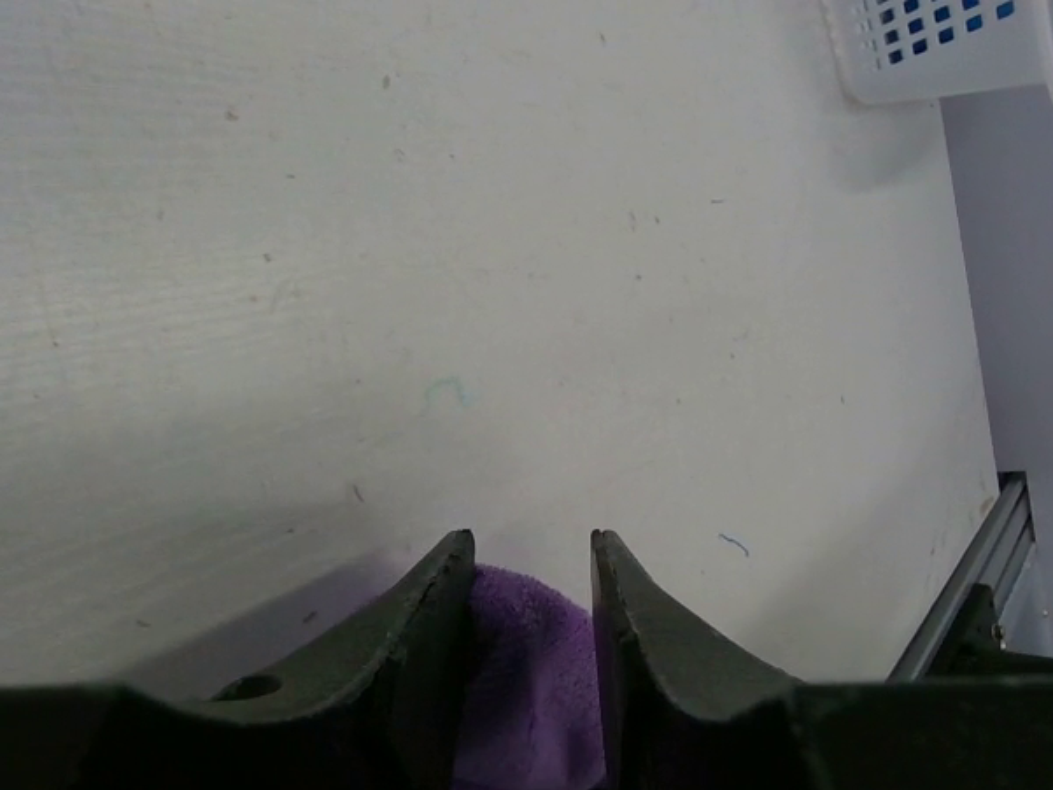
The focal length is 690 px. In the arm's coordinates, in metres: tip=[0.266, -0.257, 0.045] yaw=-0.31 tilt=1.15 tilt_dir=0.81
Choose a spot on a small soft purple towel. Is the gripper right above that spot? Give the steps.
Small soft purple towel: pixel (531, 745)
Going straight down, the gripper lands at: (433, 534)
Error right in the picture ≈ 0.003 m
Error up in the picture ≈ -0.044 m
Picture right, in the arm's axes = (cos(yaw), sin(yaw)) = (cos(-0.31), sin(-0.31)) = (0.952, -0.305)
Picture up, in the arm's axes = (-sin(yaw), cos(yaw)) = (0.305, 0.952)
Move = error right × picture right + error up × picture up = 0.003 × (0.952, -0.305) + (-0.044) × (0.305, 0.952) = (-0.011, -0.043) m
New position = tip + move = (0.266, -0.257) + (-0.011, -0.043) = (0.255, -0.300) m
Length of the move = √((-0.011)² + (-0.043)²) = 0.044 m
Lined up (within 0.02 m)? 0.044 ≥ 0.02, so no
